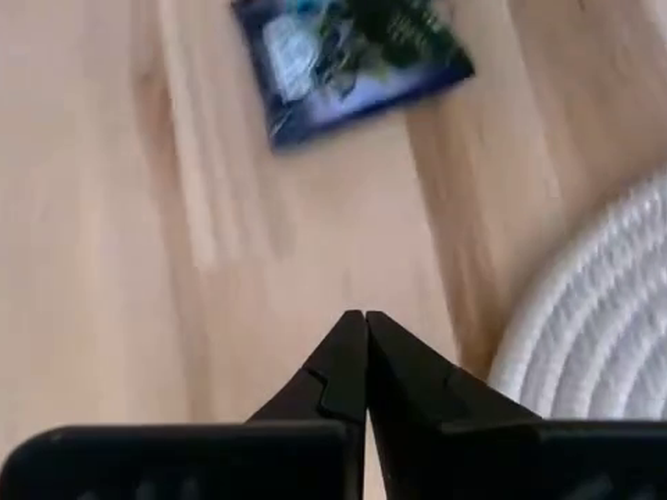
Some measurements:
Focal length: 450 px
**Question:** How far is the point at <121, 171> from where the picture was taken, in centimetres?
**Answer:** 17.7

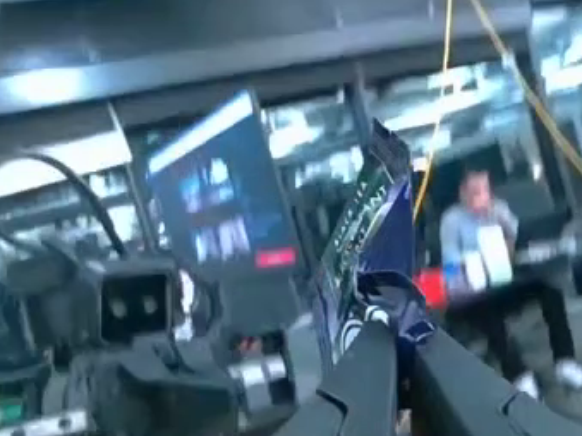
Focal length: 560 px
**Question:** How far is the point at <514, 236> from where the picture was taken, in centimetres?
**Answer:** 248.9

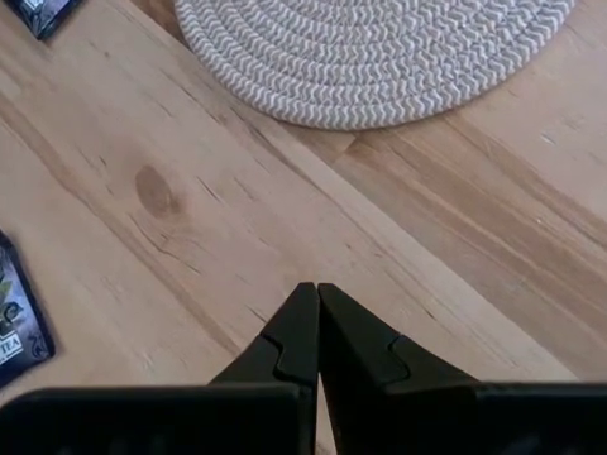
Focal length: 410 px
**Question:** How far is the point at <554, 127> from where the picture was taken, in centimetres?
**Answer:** 17.1

